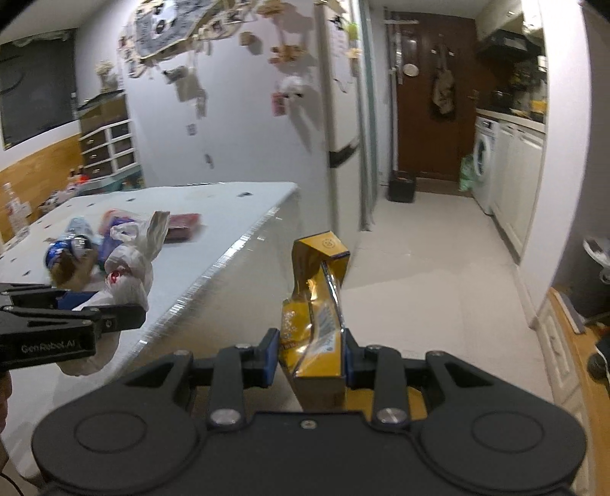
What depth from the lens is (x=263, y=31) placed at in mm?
851

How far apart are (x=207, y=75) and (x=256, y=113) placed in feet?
1.08

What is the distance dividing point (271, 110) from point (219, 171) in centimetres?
41.8

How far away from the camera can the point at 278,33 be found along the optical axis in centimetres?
84.4

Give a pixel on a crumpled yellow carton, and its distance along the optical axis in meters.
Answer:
(317, 305), 0.136 meters

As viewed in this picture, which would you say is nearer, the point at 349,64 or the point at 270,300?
the point at 270,300

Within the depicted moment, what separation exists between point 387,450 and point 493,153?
252.1 centimetres

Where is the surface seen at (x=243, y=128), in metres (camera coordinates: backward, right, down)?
(-1.132, -0.303, -0.607)

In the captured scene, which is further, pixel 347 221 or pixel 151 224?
pixel 347 221

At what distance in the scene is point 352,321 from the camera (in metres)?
1.30

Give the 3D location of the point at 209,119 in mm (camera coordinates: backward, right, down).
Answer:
(-1150, -483, -688)

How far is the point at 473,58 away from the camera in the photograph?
78.74 inches

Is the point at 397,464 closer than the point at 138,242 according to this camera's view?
Yes

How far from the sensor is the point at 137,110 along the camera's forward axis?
3.996 ft

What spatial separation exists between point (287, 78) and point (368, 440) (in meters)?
1.17

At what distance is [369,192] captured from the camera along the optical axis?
1.93 metres

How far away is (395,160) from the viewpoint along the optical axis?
2.81m

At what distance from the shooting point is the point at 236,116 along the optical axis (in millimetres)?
1109
